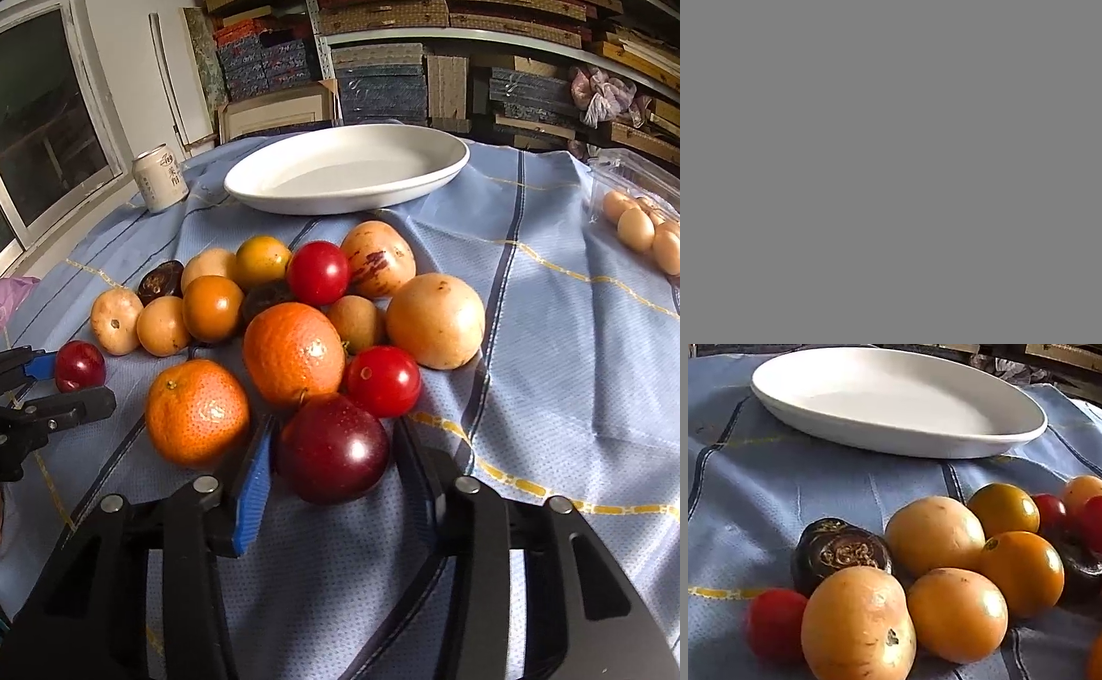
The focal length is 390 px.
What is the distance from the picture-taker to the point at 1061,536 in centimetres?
19.5

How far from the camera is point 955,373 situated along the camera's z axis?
43.3 centimetres

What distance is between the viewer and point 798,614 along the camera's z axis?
0.128 metres

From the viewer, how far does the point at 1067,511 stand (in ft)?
0.704

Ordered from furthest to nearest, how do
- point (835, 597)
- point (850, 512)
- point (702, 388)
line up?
point (702, 388), point (850, 512), point (835, 597)

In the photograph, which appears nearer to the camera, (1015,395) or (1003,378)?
(1015,395)

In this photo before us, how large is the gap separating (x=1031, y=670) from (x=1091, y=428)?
0.384 meters

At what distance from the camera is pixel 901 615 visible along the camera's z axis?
0.124 metres

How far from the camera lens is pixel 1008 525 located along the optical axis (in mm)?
190

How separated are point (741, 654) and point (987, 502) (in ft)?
0.444

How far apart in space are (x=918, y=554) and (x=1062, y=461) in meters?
0.240

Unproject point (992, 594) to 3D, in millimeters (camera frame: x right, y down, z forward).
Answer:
(37, 31, 144)

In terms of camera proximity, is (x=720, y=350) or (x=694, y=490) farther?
(x=720, y=350)

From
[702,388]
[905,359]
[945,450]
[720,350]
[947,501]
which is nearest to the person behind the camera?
[947,501]

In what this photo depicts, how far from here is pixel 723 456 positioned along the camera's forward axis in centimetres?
24.8

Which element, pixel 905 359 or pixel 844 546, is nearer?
pixel 844 546

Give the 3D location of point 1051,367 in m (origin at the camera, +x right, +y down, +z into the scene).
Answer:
(0.602, -0.623, 1.437)

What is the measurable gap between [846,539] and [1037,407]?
26.6cm

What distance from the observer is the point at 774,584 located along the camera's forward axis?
0.546 feet

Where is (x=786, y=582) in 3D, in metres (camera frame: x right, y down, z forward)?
(-0.048, 0.029, 0.168)

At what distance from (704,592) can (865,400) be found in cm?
26.0

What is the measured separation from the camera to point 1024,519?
193 mm

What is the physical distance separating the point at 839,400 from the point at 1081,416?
1.031 ft
